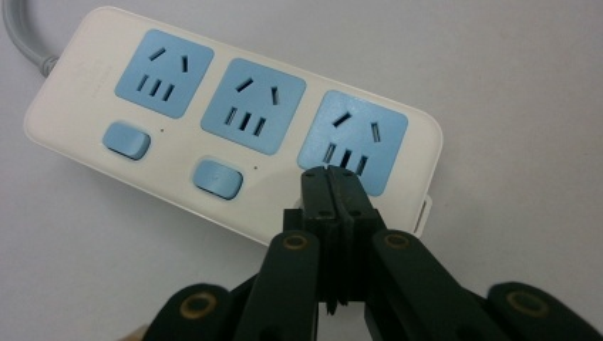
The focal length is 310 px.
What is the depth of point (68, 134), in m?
0.128
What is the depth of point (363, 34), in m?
0.163
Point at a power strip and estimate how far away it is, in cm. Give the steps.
Location: (204, 122)
Edge pixels: (208, 219), (263, 57)
Apparent span = sqrt((263 - 208)^2 + (219 - 57)^2) = 171 px
Real span: about 7.0 cm
Distance from the camera = focal length * real span / apparent span = 310 * 7.0 / 171 = 12.7 cm
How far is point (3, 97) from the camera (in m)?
0.169
